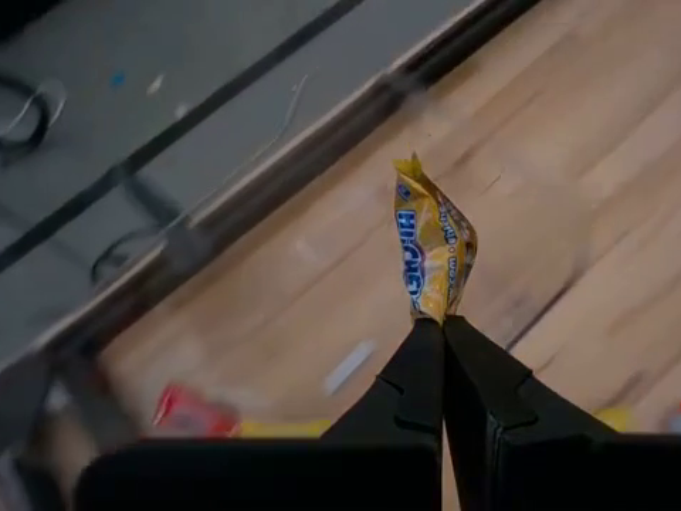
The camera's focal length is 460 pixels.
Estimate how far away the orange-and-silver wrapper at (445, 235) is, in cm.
11.8
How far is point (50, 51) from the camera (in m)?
1.733
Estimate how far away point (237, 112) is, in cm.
149.3
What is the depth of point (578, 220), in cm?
30.2
